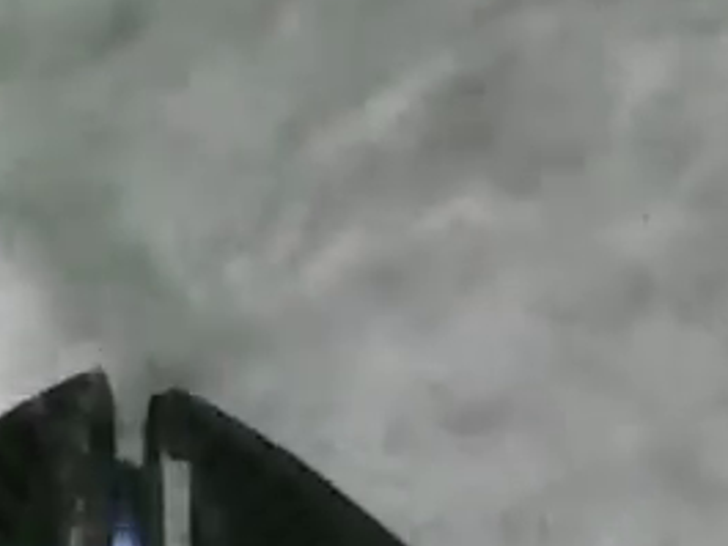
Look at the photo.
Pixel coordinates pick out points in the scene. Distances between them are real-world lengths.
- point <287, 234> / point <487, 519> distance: 0.050 meters.
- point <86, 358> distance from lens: 0.127 meters.
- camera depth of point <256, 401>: 0.133 meters.
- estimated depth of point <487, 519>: 0.150 meters.
